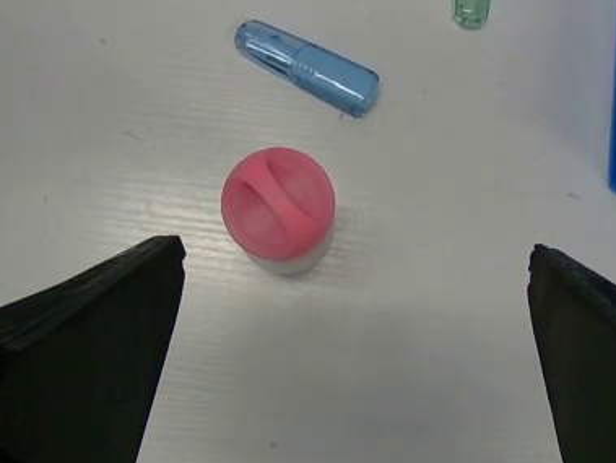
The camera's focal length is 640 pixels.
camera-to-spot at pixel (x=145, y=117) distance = 35.9 centimeters
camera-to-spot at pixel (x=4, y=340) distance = 9.2 centimeters
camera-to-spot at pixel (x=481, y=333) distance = 35.1 centimeters
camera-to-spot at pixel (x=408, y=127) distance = 36.1 centimeters
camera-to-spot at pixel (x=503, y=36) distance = 36.7 centimeters
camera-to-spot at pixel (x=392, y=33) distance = 36.5 centimeters
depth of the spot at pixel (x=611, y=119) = 36.3 centimeters
